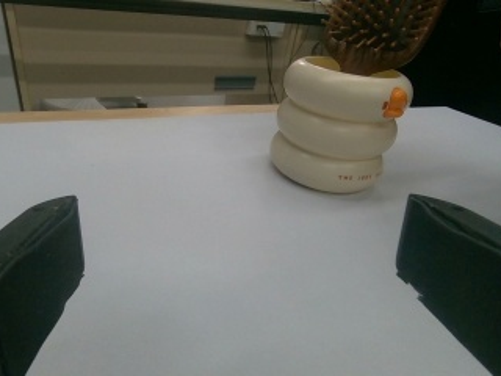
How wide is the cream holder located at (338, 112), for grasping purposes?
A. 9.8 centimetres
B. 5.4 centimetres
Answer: A
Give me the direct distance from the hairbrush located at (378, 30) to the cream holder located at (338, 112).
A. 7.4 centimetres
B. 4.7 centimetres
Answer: A
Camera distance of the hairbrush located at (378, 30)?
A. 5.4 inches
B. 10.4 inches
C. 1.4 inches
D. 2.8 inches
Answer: B
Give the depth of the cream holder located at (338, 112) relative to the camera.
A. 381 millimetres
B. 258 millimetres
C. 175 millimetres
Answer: B
